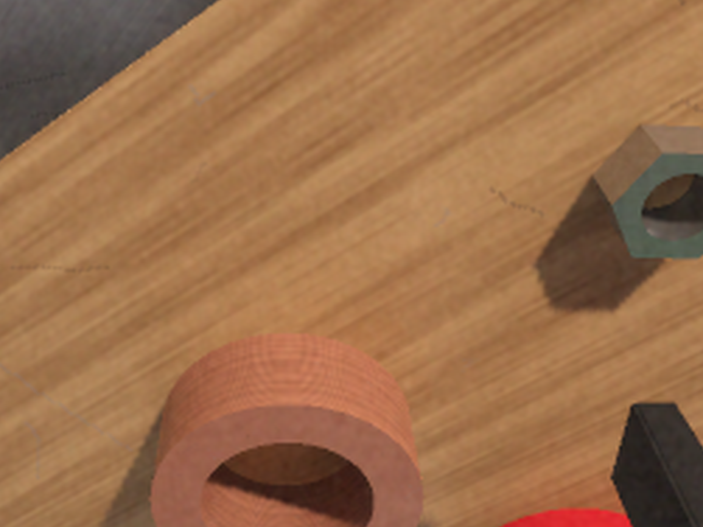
the point at (351, 77) z distance from camera (inches) ... 5.5
real distance the point at (642, 63) to the nut seen at (684, 214) (inches) ... 1.1
the nut seen at (684, 214) depth from viewpoint (inches) ... 6.0
farther from lens, the point at (306, 68) or the point at (135, 424) ... point at (135, 424)
sensor-to-point at (250, 152) distance (inches) ... 5.7
the point at (455, 82) depth from viewpoint (inches) ... 5.5
the point at (642, 63) z distance from camera (inches) ... 5.6
